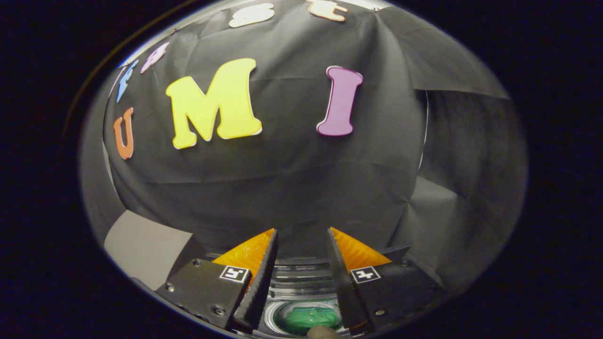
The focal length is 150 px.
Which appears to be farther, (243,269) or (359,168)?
(359,168)

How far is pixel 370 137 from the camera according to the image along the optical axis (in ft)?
1.49

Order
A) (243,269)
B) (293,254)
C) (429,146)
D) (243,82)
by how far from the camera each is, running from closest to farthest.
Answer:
(243,269) < (243,82) < (429,146) < (293,254)

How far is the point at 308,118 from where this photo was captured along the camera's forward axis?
1.352ft

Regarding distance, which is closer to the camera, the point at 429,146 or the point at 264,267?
the point at 264,267

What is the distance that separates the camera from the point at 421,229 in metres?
0.45

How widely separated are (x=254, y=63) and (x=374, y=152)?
0.51m

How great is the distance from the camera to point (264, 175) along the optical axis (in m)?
0.47

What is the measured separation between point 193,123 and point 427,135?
836 mm

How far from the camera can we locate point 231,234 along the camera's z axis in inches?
20.97

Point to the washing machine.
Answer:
(301, 278)

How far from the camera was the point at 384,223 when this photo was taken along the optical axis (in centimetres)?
57.0

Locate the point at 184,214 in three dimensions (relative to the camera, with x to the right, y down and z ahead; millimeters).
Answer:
(-555, 226, 499)

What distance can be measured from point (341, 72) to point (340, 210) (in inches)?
21.38

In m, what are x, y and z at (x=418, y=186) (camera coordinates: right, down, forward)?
(0.462, 0.071, 0.496)

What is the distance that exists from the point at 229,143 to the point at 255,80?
23.3 centimetres

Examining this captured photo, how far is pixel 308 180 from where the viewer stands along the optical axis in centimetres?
48.7

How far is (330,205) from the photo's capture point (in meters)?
0.53
